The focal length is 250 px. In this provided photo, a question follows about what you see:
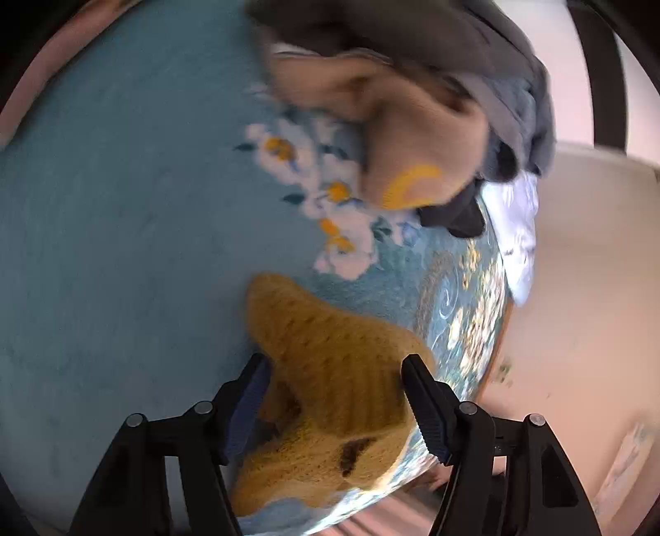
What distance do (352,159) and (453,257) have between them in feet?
0.750

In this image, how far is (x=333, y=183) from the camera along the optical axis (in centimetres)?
20.7

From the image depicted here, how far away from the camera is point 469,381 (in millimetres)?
659

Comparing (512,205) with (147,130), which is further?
(512,205)

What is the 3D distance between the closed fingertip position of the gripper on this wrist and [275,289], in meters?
0.063

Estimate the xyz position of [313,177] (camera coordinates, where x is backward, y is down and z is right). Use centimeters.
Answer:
(-19.3, -8.9, -1.5)

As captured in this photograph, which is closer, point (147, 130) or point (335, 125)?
point (147, 130)

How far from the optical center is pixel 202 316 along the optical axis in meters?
0.155

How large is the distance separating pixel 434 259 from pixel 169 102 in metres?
0.328

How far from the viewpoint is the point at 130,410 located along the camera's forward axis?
120mm

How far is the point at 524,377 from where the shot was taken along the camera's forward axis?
1508mm

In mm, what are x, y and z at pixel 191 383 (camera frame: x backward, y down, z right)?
(-153, 70, -101)

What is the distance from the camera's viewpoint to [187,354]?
150 millimetres

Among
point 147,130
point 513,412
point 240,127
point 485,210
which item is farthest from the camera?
point 513,412

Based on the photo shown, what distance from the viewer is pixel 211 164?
0.139 m

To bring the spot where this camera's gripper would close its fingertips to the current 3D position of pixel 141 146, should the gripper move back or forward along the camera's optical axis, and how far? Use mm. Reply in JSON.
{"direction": "back", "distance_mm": 25}

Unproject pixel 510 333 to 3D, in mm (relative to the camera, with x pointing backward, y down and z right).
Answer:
(-1733, 396, 1501)

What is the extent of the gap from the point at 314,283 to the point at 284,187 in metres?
0.082

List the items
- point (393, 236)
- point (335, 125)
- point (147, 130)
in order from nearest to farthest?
point (147, 130) < point (335, 125) < point (393, 236)

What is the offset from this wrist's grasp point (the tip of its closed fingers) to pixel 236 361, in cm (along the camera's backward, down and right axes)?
(-4.7, 2.2, -7.2)

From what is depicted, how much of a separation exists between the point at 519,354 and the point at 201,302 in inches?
88.79

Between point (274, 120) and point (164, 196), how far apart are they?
0.322 ft

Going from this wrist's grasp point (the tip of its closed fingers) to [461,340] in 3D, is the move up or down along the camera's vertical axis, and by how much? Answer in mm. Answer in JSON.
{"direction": "down", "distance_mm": 76}

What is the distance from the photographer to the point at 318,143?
18.8 centimetres

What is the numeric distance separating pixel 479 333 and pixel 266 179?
2.103 ft

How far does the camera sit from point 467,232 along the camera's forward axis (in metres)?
0.321

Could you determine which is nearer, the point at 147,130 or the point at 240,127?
the point at 147,130
